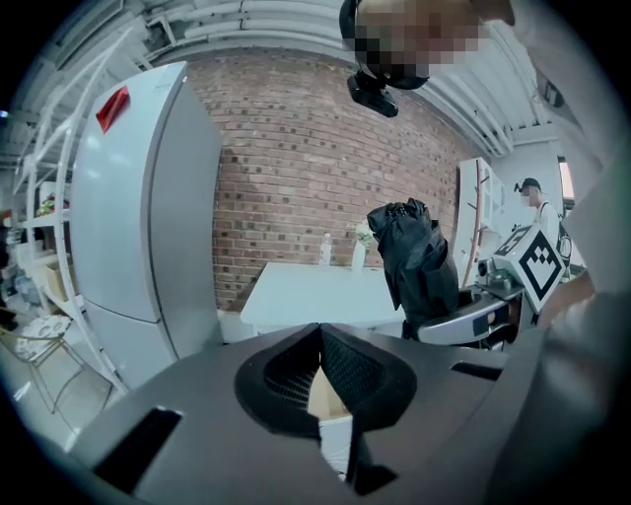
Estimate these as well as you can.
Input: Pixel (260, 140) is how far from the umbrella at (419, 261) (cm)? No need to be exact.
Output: Approximately 105 centimeters.
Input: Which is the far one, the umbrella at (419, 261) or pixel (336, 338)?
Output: My answer is the umbrella at (419, 261).
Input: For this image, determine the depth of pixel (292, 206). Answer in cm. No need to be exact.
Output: About 89 centimeters.
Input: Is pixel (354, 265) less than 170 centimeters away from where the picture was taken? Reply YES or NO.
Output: YES
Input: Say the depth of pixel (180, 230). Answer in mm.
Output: Pixel (180, 230) sits about 458 millimeters away.
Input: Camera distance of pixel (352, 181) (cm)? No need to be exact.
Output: Close to 94 centimeters.
